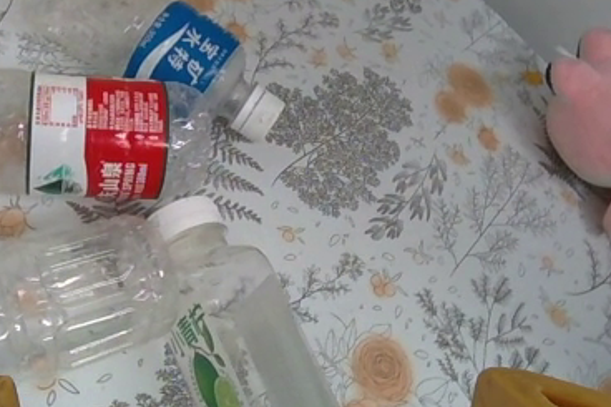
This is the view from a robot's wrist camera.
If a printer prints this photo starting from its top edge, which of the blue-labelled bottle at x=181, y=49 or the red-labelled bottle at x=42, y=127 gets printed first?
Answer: the blue-labelled bottle
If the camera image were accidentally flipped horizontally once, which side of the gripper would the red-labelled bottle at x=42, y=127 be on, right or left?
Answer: right
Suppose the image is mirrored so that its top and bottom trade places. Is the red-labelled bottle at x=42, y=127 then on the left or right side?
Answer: left
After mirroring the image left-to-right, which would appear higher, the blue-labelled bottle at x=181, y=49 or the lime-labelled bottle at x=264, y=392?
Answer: the blue-labelled bottle
